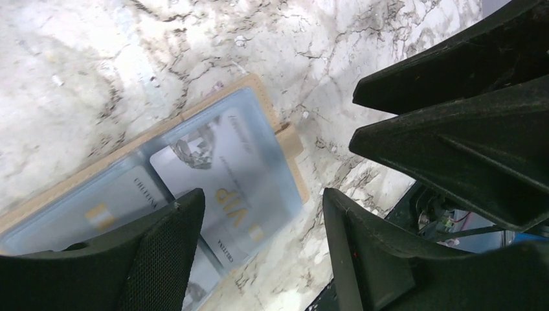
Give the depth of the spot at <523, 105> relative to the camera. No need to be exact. About 94 millimeters.
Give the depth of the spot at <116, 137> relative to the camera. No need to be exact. About 134 millimeters.
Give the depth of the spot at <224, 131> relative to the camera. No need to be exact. About 164 millimeters.
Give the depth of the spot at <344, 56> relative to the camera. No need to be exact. About 245 millimeters.
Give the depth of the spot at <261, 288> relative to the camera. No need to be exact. About 202 millimeters.
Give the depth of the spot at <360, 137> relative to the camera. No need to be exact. About 124 millimeters.
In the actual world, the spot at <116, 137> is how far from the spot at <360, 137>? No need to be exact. About 115 millimeters.
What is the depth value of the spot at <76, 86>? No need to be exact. About 123 millimeters.
